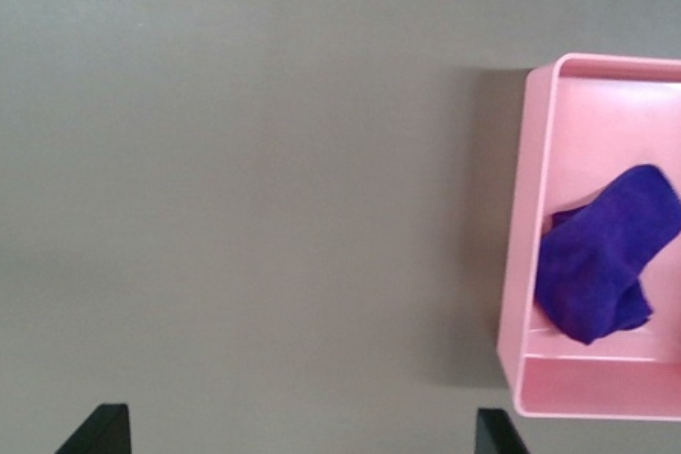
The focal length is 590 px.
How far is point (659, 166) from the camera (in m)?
0.583
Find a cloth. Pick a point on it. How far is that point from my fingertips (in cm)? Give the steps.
Where the fingertips would meet: at (309, 421), depth ≈ 16.4 cm
Cloth: at (605, 251), depth ≈ 56.2 cm
Ahead = object depth - fingertip depth = 56.2 - 16.4 = 39.8 cm
Right of the fingertips ≈ 25.9 cm
Down from the fingertips ≈ -1.8 cm
Straight-line distance = sqrt(ahead^2 + right^2 + down^2) = sqrt(39.8^2 + 25.9^2 + (-1.8)^2) = 47.5 cm
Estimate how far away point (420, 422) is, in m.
0.641
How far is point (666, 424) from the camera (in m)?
0.645
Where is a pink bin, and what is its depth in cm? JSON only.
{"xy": [527, 220], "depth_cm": 53.2}
